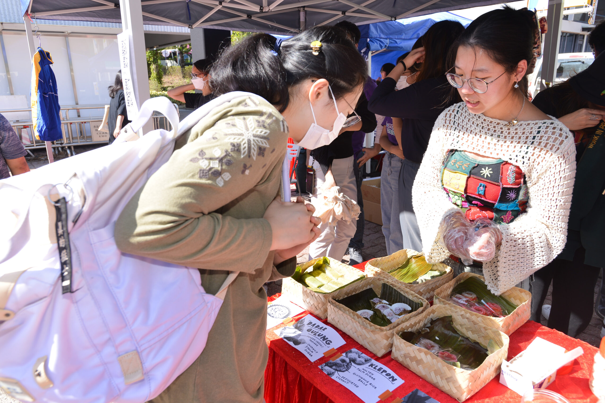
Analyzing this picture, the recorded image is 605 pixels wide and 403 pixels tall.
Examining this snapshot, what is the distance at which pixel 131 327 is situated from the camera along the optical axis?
0.73m

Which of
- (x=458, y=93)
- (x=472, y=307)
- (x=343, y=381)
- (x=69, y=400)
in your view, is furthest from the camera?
(x=458, y=93)

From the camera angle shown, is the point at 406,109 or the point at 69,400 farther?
the point at 406,109

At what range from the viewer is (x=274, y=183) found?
891 mm

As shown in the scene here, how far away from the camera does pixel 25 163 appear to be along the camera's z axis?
2.89 m

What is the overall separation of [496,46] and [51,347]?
1790mm

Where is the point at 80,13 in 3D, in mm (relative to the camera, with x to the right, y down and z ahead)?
(-2897, -2455, 4777)

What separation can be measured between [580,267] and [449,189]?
96cm

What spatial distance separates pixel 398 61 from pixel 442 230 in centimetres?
163

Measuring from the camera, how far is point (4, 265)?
66 cm

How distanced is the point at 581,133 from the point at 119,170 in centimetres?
224

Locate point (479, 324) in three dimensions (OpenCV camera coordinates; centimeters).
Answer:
(66, 46, 137)

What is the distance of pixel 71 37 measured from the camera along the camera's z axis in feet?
35.4

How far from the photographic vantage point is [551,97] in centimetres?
215

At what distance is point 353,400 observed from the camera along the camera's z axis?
1148mm

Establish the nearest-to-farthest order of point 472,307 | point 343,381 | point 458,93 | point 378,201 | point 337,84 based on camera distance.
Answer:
point 337,84
point 343,381
point 472,307
point 458,93
point 378,201

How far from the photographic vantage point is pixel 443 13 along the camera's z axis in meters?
8.53

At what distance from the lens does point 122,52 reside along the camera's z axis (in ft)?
7.44

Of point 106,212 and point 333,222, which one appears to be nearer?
point 106,212

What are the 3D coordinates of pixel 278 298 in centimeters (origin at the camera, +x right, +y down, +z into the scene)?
(-12, 48, 180)

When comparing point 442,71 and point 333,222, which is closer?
point 333,222

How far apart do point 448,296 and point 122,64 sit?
227 centimetres

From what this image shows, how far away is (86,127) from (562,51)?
633 inches
